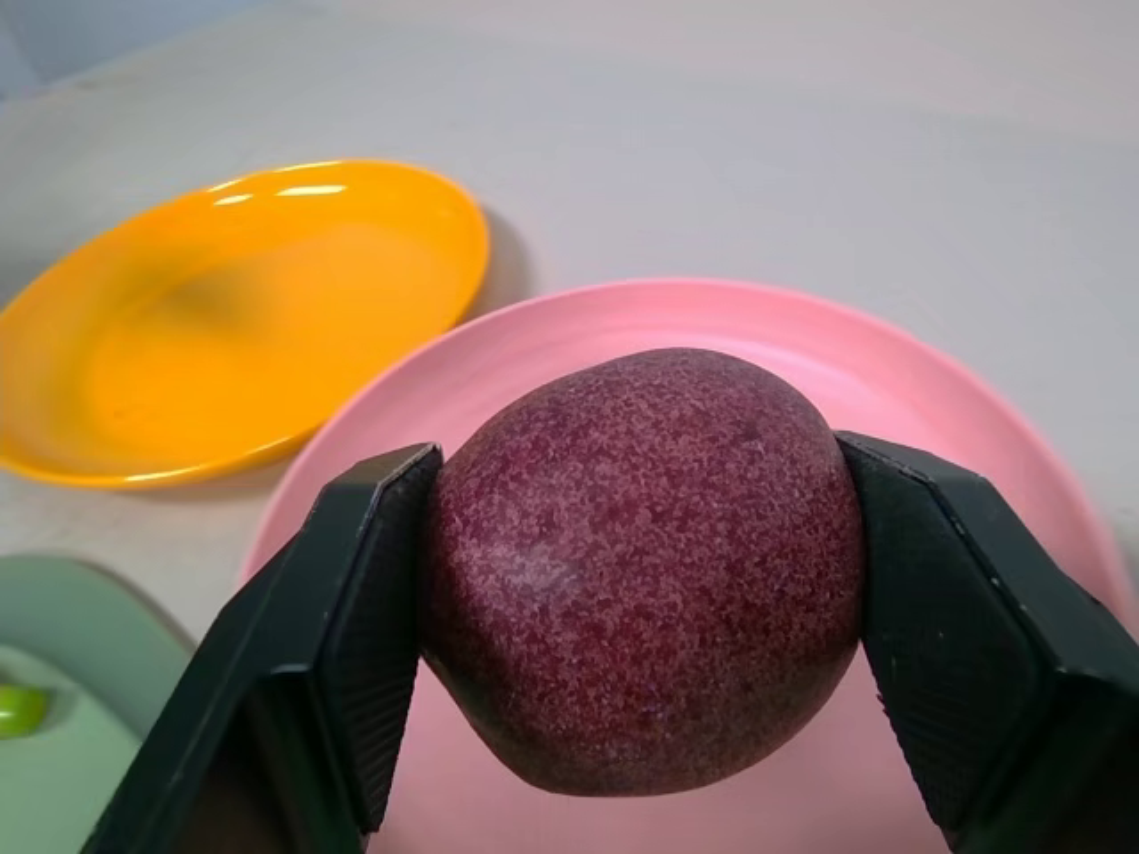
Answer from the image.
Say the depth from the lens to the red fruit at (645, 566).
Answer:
0.074 m
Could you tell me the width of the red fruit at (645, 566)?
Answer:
0.050 m
